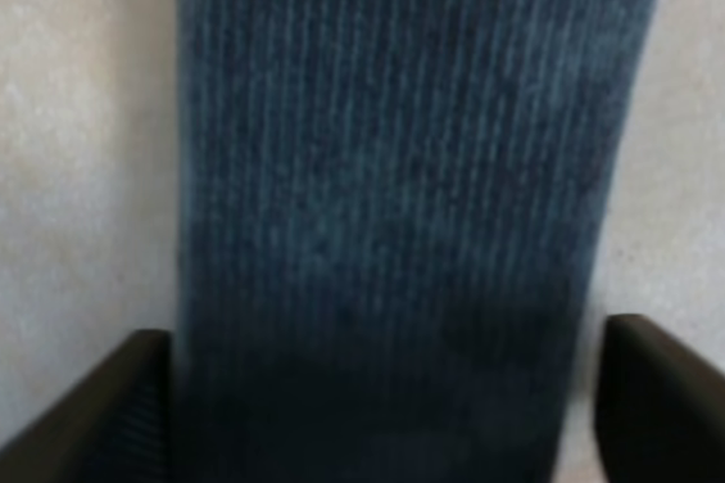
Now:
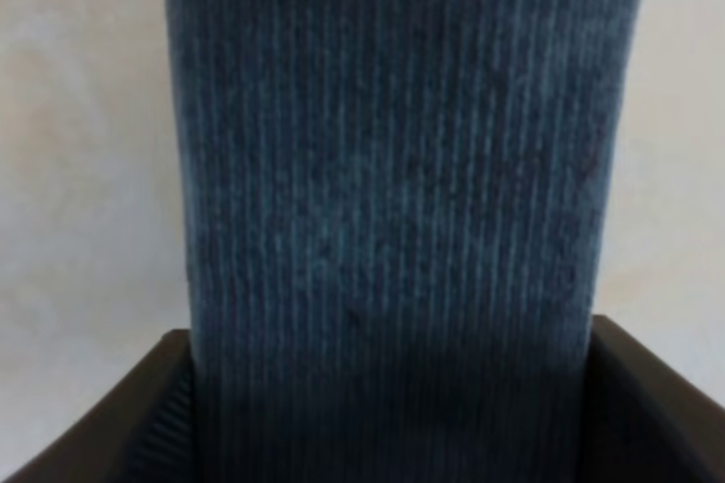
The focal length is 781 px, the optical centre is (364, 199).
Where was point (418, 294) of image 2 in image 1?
moved
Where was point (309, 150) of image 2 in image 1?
moved
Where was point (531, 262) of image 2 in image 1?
moved
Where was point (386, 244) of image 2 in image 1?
moved
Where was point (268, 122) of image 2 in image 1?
moved
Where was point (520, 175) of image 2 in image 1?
moved
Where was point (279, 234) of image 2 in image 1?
moved
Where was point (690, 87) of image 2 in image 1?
out of view
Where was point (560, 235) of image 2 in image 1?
moved
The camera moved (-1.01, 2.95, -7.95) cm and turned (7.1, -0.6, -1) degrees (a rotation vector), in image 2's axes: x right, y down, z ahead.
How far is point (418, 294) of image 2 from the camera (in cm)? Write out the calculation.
Match in image 1: it moved, so can't triangulate
Depth ~ 10.2 cm
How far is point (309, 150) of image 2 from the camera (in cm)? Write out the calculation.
Match in image 1: it moved, so can't triangulate
Depth ~ 9.6 cm
